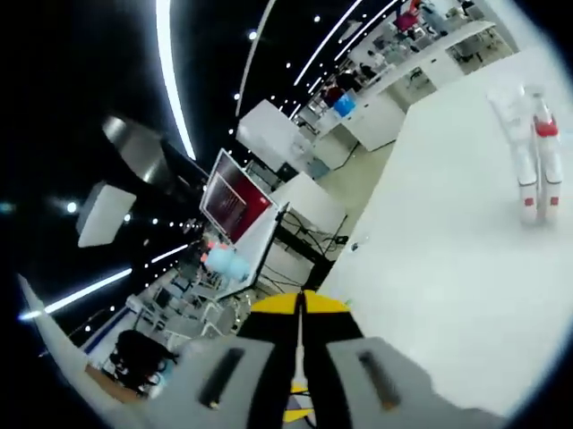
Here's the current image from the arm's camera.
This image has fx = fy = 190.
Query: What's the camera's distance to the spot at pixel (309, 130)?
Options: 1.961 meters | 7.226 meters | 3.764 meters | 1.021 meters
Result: 3.764 meters
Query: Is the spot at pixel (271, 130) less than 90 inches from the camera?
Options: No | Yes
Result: No
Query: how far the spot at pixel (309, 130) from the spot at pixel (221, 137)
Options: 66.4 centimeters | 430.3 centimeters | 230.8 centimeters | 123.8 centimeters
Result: 230.8 centimeters
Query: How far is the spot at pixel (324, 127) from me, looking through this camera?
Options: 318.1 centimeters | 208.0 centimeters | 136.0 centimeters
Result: 318.1 centimeters
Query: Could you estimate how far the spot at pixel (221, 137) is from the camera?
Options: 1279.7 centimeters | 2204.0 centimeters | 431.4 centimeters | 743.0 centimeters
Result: 431.4 centimeters
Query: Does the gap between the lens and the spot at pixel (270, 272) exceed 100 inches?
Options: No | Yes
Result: No
